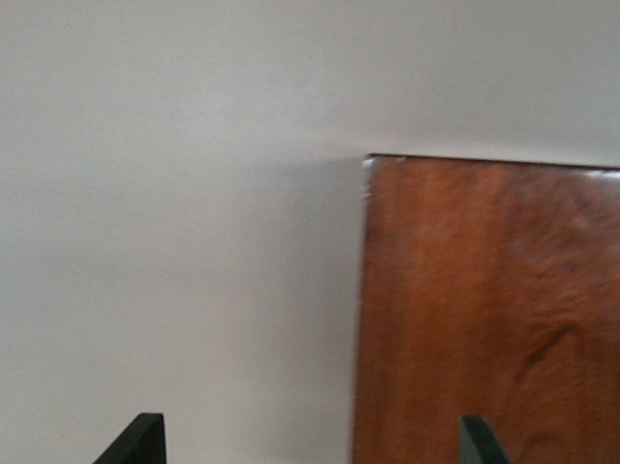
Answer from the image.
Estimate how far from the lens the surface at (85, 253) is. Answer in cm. 67.5 cm.
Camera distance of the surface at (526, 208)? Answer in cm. 34.4 cm.
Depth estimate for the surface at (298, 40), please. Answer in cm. 57.4 cm.
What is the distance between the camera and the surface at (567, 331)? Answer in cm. 34.9 cm.
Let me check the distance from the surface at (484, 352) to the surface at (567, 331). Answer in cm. 6.2 cm.
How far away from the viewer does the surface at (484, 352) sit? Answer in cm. 36.5 cm.
